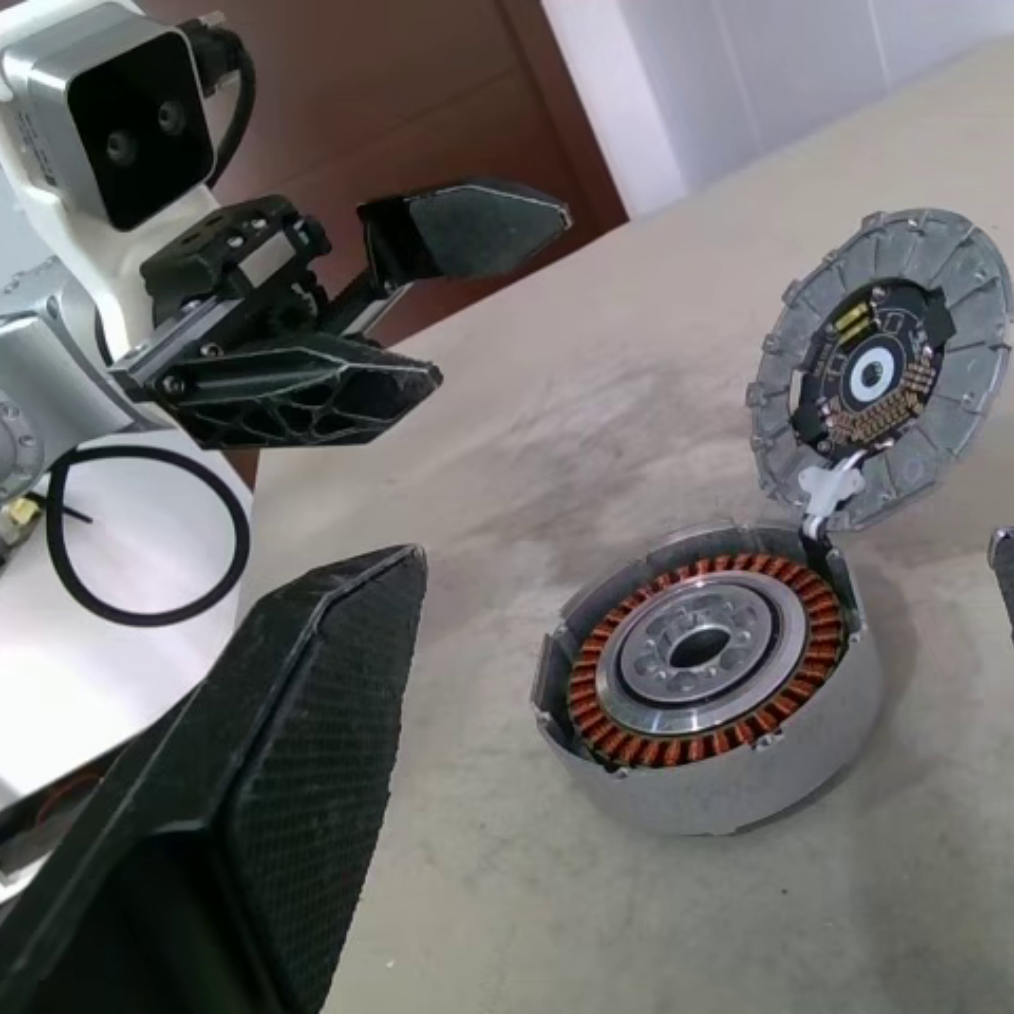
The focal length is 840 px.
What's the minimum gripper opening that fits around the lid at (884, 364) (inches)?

2.9 in.

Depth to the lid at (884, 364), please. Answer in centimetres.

18.9 cm.

